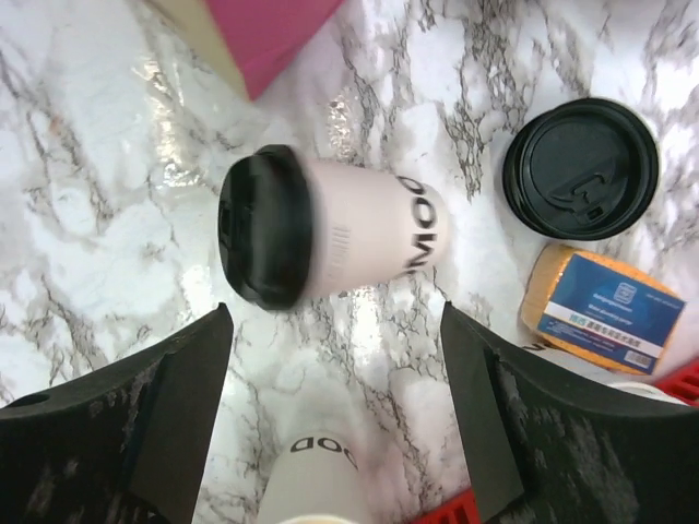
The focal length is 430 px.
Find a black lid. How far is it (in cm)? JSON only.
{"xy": [581, 164], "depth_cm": 29.0}
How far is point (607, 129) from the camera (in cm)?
28.8
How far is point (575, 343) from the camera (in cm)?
31.0
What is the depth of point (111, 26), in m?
0.282
